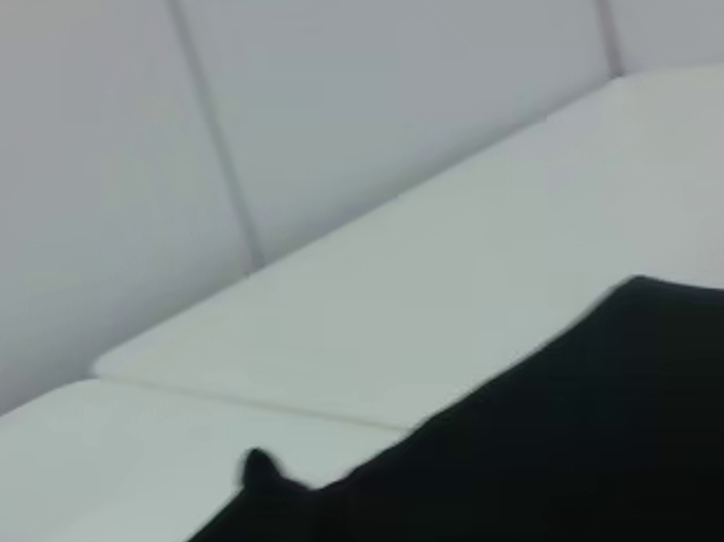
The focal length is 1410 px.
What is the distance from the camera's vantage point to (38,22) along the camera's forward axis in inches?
34.06

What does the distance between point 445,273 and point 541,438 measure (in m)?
0.270

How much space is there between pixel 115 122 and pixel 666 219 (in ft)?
1.136

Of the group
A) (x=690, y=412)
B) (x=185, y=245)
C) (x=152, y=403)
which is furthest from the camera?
(x=185, y=245)

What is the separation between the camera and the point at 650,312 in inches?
27.48

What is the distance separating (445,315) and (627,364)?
0.156 metres

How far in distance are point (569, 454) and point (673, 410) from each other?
50 millimetres

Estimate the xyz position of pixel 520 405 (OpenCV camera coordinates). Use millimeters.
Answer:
(70, 60, 632)

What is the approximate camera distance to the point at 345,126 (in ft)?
3.357

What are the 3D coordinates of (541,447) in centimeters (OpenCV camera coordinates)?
(7.5, 7.4, 58.9)

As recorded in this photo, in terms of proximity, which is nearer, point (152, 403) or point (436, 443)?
point (436, 443)

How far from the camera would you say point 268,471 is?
0.631 m

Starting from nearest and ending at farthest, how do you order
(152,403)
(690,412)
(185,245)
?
(690,412)
(152,403)
(185,245)

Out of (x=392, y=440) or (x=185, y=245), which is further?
(x=185, y=245)

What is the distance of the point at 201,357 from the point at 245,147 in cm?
19.4

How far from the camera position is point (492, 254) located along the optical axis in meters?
0.865

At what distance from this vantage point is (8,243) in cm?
86.4

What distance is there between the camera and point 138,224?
0.922 metres

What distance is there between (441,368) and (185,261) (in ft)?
0.960

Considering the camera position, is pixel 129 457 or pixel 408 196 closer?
pixel 129 457

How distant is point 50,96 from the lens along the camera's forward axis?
0.874 meters

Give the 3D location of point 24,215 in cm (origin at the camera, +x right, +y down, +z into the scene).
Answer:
(-20.9, -3.5, 86.9)

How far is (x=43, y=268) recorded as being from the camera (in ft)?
2.886
